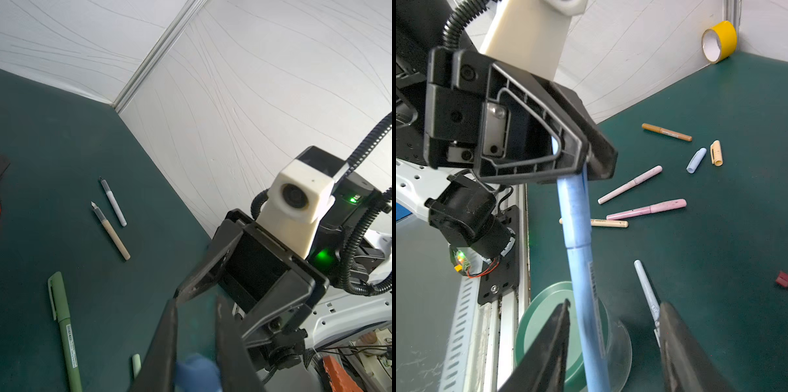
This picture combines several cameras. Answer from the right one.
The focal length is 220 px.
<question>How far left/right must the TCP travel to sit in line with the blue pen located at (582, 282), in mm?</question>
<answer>Close to 13 millimetres to the left.</answer>
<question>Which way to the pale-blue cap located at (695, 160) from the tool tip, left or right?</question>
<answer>It's right for the pale-blue cap located at (695, 160).</answer>
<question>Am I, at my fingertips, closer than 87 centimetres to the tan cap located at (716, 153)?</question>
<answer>yes</answer>
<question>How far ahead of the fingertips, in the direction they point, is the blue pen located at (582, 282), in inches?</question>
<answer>Roughly 0.4 inches ahead of the tips.</answer>
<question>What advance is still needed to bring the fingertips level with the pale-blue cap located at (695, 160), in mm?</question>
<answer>Close to 328 millimetres.</answer>
